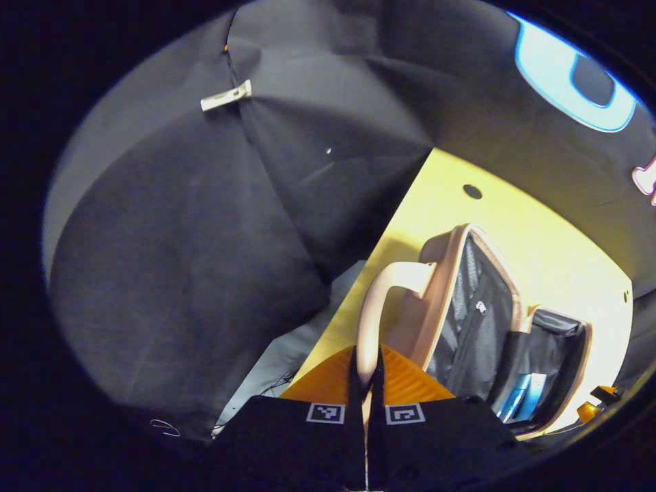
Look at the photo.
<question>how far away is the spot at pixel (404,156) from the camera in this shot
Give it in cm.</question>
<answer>about 57.5cm</answer>
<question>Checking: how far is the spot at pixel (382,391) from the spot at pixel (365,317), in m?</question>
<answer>about 0.056m</answer>
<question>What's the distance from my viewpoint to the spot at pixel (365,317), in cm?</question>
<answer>about 12.7cm</answer>
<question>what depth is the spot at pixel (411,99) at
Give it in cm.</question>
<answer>about 39.3cm</answer>
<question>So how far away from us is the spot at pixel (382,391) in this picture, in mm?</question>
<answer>about 77mm</answer>
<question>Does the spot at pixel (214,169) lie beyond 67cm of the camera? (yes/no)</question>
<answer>no</answer>
